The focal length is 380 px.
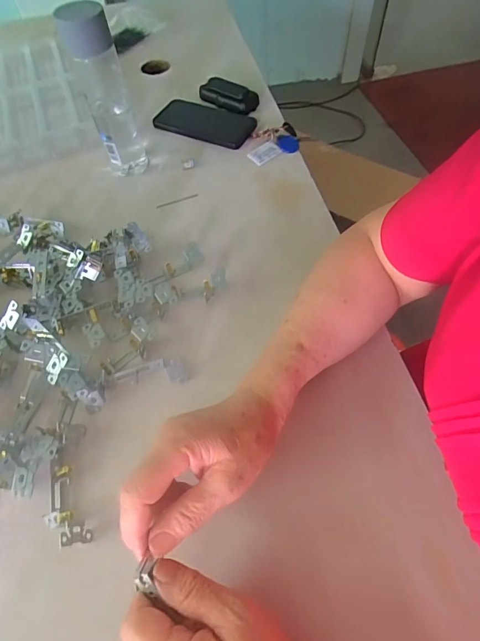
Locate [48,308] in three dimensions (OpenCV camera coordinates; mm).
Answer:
(-216, -13, 424)

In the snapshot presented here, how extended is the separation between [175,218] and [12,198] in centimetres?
27.4

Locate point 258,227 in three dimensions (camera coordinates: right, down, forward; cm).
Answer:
(2.5, -12.5, 50.7)

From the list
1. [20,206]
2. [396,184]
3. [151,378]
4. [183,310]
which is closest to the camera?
[151,378]

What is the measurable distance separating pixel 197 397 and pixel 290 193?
0.312 metres

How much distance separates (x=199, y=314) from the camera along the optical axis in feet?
1.458

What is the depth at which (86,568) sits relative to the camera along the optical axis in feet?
1.047

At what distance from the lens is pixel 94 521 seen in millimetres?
333

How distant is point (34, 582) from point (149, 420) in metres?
0.157

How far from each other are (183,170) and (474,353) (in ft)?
1.598

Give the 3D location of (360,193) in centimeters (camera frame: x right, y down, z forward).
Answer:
(39.4, -41.6, 123.4)

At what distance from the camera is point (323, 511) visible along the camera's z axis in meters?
0.337

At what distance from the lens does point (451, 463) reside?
253 mm

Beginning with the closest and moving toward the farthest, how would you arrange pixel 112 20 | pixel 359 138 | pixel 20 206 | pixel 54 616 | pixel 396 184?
pixel 54 616 → pixel 20 206 → pixel 112 20 → pixel 396 184 → pixel 359 138

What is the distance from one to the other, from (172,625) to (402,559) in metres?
0.193

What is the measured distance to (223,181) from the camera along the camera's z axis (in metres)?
0.558

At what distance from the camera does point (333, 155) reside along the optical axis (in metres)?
1.150

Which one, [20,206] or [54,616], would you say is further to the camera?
[20,206]

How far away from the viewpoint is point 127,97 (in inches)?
20.20

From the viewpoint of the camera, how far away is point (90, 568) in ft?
1.046

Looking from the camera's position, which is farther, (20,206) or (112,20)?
(112,20)

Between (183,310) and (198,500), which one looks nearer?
(198,500)

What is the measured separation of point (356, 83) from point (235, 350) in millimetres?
2408
